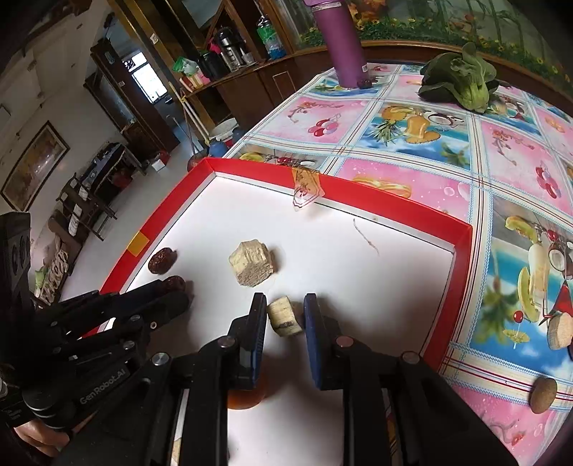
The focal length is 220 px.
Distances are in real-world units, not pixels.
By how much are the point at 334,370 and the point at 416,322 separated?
63 millimetres

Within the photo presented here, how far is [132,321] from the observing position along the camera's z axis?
10.1 centimetres

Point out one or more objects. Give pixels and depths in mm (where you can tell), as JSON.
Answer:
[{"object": "leafy green vegetable", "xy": [462, 82]}, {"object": "table", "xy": [412, 125], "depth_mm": 192}]

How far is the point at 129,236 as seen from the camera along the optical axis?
190.1cm

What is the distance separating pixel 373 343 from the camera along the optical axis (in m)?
0.102

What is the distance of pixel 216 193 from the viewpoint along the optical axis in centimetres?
22.1

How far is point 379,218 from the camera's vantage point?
13.8cm

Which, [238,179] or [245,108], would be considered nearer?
[238,179]

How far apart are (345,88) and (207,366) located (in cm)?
42.0

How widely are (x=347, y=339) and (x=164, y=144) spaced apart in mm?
3683

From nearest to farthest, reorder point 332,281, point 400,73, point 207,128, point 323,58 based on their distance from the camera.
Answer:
point 332,281
point 400,73
point 323,58
point 207,128

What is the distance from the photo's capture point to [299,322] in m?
0.110

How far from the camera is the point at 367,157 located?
0.186m

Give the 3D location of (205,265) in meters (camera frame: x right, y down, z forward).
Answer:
(-0.064, 0.018, 0.170)

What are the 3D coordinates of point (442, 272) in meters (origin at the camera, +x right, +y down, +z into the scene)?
(0.095, 0.018, 0.107)

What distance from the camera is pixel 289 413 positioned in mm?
93

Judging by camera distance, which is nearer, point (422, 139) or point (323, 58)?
point (422, 139)

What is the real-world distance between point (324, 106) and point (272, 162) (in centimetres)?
14.5
